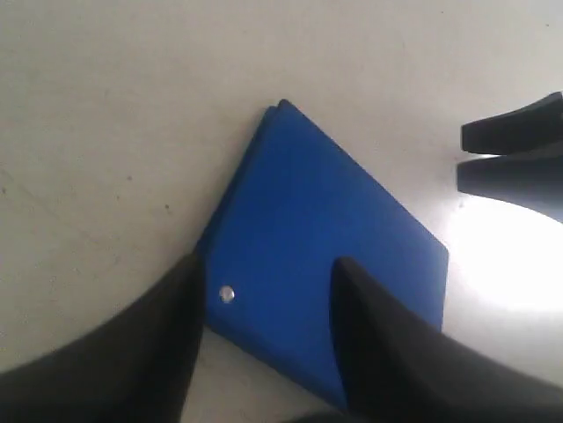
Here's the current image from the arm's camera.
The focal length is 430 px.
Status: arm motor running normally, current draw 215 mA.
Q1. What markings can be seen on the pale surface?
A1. It has small dark specks and faint smudges scattered over it.

Q2. What distance separates the spot at (156, 173) from the camera?
A2. 0.223 metres.

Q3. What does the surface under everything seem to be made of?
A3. It's hard to tell for sure, but it looks like a smooth, hard, pale material.

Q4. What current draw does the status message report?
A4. 215 mA

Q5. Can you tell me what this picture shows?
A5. A flat blue object with a small shiny round spot near one corner lies on a pale surface, with dark gripper fingers at the edges of the view.

Q6. distance from camera to the spot at (120, 364)?
A6. 0.063 metres.

Q7. If you stretched a string from the point @ (325, 238) straight to the spot at (215, 89), how long would it be?
A7. 0.115 metres.

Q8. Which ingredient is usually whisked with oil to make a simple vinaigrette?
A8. Vinegar

Q9. how far away is the point @ (325, 238) from the camera in this shot
A9. 0.267 metres.

